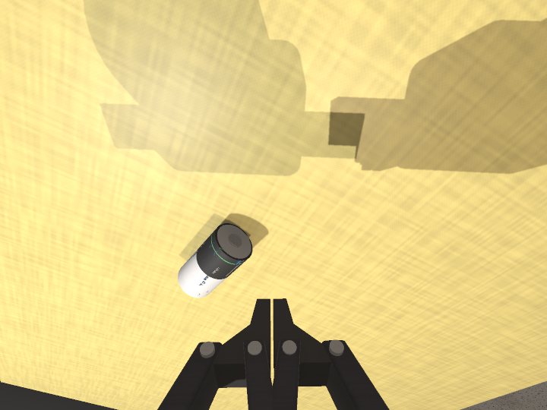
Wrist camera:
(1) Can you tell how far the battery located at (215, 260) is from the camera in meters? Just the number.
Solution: 0.188
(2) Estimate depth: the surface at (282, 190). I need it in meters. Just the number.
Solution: 0.187
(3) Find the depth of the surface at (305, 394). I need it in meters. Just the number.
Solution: 0.396
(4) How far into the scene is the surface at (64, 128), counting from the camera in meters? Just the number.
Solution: 0.171
